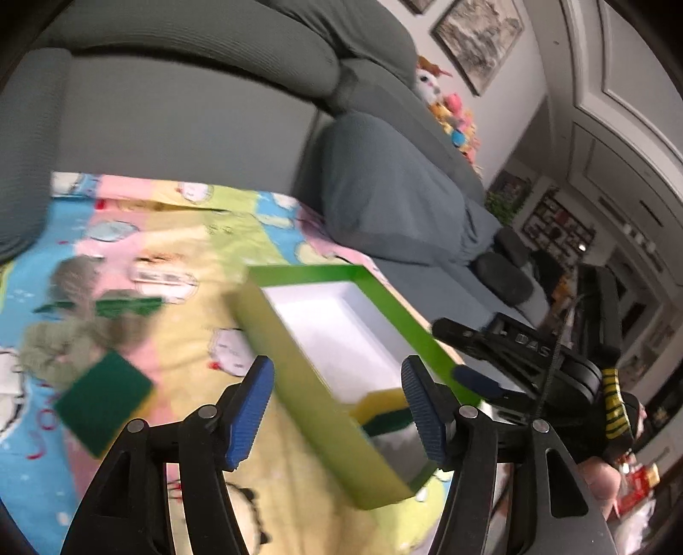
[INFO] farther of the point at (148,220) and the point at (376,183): the point at (376,183)
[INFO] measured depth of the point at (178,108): 356 millimetres
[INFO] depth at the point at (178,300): 282 millimetres
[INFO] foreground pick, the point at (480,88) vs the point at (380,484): the point at (380,484)
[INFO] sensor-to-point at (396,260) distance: 758 millimetres
